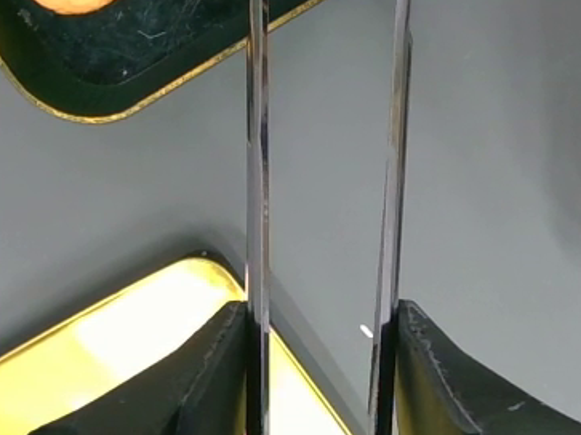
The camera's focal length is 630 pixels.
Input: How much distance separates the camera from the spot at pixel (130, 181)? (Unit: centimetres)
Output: 25.6 cm
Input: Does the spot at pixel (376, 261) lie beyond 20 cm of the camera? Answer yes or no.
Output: yes
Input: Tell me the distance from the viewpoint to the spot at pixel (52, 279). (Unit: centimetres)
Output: 27.0 cm
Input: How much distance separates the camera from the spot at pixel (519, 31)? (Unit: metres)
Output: 0.234 m
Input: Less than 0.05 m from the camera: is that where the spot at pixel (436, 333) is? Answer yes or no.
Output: no
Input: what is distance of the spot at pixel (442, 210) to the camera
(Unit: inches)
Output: 10.2 in
